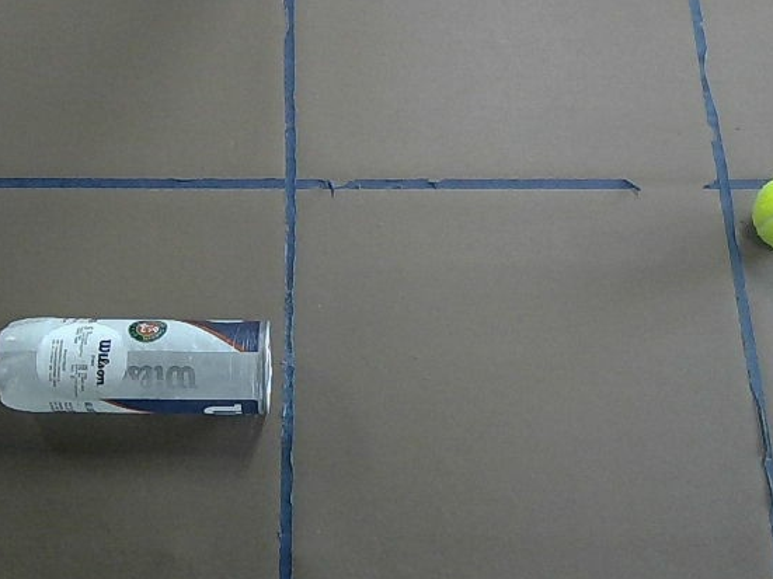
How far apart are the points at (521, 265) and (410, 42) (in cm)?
25.3
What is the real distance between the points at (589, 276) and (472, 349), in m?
0.126
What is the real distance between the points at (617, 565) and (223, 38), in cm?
59.6
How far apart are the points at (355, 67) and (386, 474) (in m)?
0.393
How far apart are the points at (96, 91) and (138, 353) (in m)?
0.303
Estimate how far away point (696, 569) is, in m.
0.783
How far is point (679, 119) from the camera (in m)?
0.929
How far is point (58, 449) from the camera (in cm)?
81.0
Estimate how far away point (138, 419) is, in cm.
81.7
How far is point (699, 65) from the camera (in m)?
0.943
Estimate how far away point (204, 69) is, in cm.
94.0
